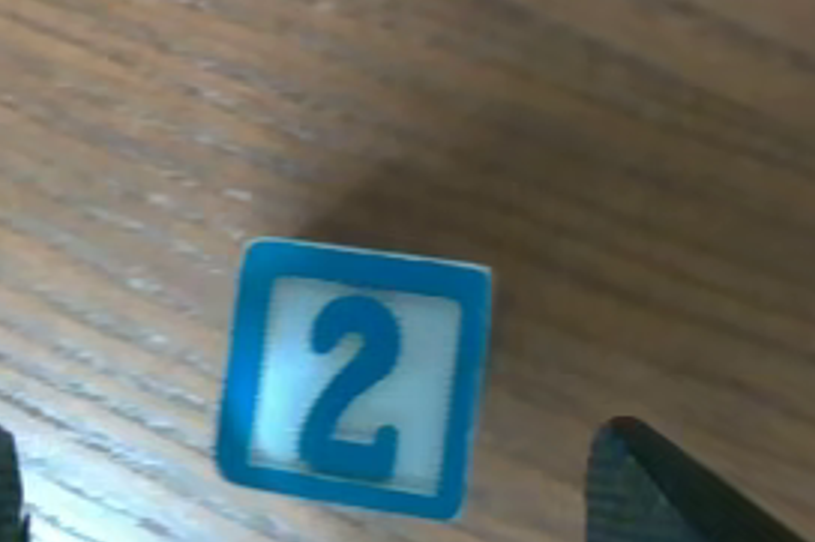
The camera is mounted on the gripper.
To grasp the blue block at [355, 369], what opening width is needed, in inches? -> 1.1 inches
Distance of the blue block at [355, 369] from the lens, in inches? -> 4.4 inches
